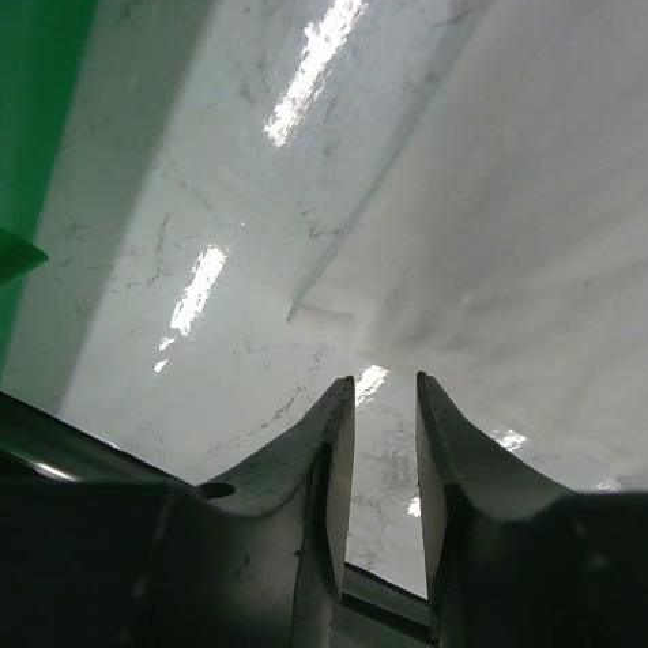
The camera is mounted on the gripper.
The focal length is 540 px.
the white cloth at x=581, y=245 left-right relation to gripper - right
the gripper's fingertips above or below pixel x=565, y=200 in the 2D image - below
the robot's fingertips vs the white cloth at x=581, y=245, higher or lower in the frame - lower
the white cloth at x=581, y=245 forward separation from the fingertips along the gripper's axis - 24 millimetres
